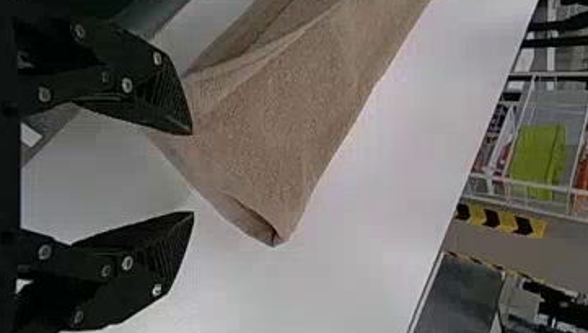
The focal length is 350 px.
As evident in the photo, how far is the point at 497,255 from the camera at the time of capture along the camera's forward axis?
257.0 cm

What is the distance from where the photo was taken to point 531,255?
2.311 metres

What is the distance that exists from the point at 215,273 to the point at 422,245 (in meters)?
0.426

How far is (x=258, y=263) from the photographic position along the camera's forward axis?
32.5cm

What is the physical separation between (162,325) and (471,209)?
2.464 metres

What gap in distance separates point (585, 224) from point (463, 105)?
6.151 feet

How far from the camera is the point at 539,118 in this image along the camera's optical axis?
2.053 metres

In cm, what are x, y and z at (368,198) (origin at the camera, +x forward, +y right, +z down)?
(45.2, 9.7, 4.1)

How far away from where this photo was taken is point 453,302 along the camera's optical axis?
3652 millimetres

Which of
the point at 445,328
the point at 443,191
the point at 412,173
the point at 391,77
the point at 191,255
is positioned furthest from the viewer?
the point at 445,328

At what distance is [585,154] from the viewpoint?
153.7cm

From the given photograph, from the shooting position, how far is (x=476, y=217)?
2329 millimetres

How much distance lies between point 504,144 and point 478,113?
1769 millimetres

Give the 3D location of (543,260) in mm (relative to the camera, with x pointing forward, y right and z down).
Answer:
(2281, 1701, 640)

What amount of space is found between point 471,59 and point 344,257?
0.475 meters

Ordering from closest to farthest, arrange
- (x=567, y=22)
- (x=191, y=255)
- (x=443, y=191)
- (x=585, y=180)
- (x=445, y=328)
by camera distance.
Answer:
(x=191, y=255)
(x=443, y=191)
(x=585, y=180)
(x=567, y=22)
(x=445, y=328)

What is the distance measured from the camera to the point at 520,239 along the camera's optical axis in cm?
224.5

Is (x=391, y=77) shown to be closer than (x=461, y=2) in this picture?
Yes

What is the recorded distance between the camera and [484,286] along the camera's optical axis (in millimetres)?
4655

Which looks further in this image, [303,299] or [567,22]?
[567,22]

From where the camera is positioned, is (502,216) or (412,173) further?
(502,216)

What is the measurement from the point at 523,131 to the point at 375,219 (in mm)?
1712

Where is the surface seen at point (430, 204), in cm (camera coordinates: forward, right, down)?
(60.6, 24.1, 6.7)
